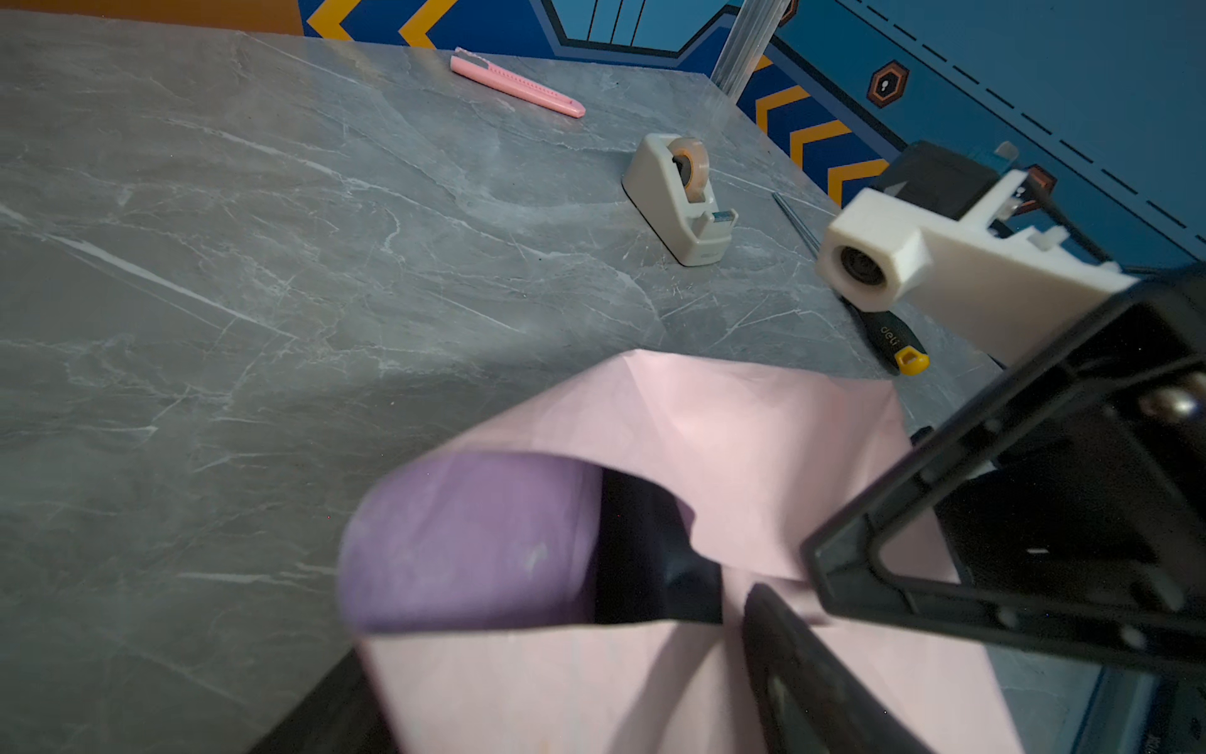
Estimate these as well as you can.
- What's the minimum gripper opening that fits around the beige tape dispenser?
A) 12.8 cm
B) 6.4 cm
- B
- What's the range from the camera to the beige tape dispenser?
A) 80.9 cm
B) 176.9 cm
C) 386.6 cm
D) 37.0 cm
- D
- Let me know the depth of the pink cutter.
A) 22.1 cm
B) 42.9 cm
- B
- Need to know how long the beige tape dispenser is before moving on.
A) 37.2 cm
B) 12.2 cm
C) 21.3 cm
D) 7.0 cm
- B
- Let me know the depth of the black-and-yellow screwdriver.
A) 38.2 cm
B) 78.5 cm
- A
